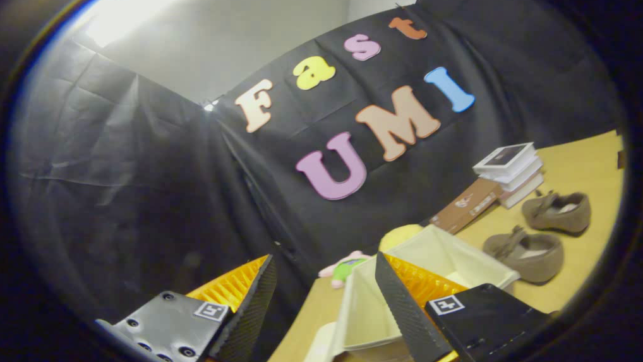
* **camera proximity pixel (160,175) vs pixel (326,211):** pixel (160,175)
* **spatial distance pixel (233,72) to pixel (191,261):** 1.30m
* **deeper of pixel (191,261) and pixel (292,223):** pixel (292,223)
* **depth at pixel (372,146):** 1.00m
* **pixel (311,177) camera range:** 1.05m
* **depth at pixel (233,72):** 1.13m
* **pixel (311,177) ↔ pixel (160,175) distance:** 0.71m
